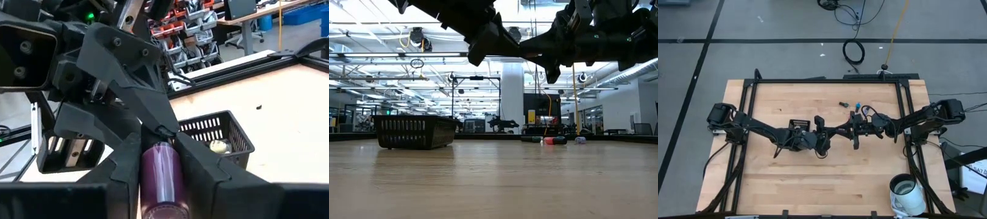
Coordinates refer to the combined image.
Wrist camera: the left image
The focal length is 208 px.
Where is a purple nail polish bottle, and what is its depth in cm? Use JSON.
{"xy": [162, 174], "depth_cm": 7.9}
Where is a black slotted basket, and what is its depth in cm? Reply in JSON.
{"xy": [221, 136], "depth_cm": 35.9}
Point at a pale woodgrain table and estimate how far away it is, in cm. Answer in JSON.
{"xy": [288, 116], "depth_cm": 36.7}
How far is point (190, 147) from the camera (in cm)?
8.5
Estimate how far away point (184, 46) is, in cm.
212.3
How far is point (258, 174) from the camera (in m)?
0.28
